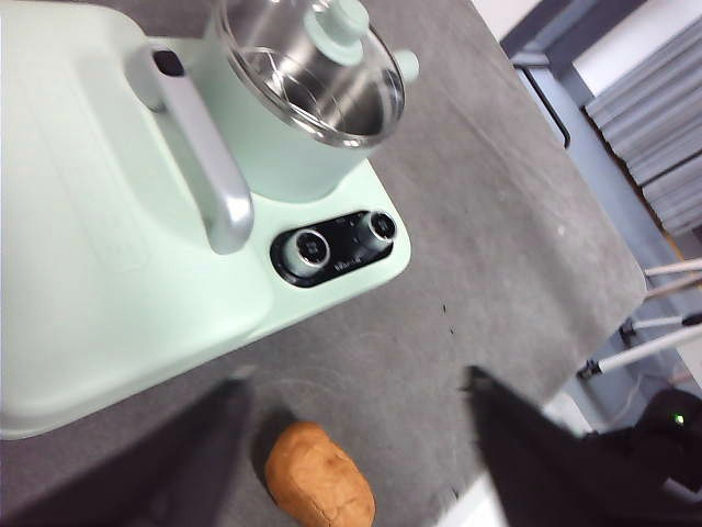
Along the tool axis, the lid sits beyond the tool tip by 0.290 metres.
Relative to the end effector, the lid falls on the left.
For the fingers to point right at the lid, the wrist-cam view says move up.
